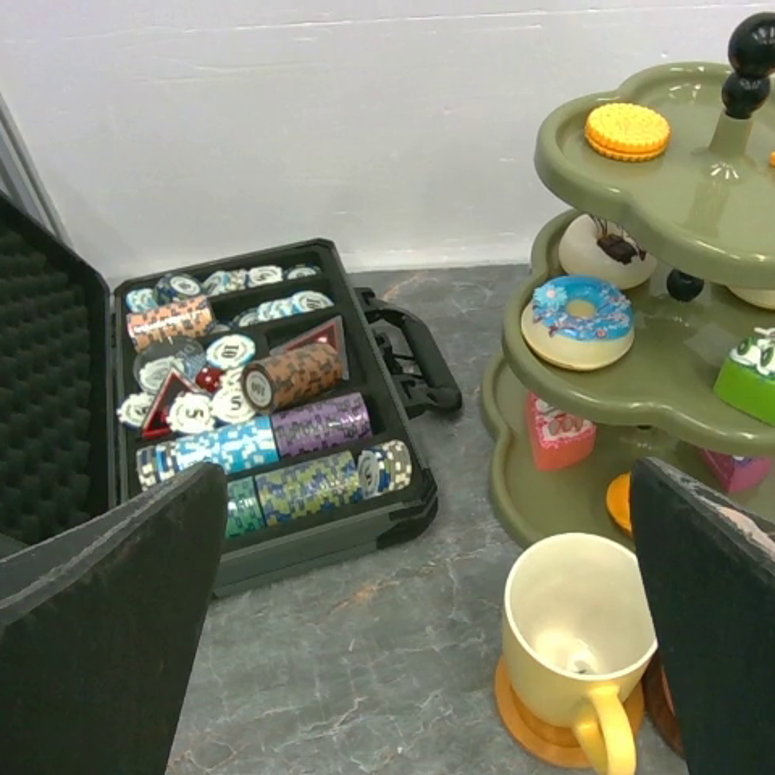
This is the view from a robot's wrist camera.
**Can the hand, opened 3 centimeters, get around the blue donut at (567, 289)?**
No

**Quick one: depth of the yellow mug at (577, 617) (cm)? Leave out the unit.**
41.1

